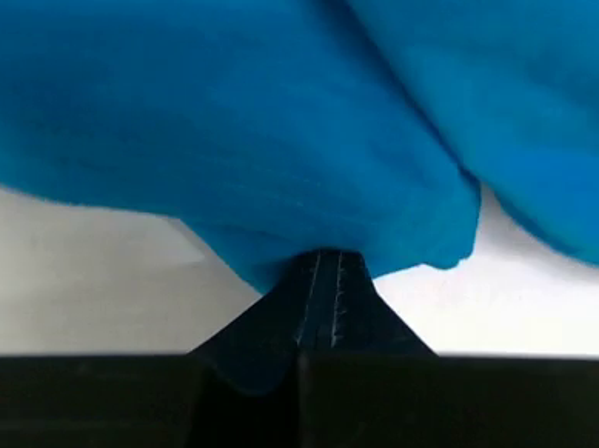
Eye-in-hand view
Figure out whether pixel (50, 244) or pixel (541, 297) is nearer the camera.
=> pixel (50, 244)
Figure out whether pixel (462, 0) or pixel (536, 213) is nearer the camera.
=> pixel (462, 0)
depth from camera for pixel (25, 344)
=> 14.0 centimetres
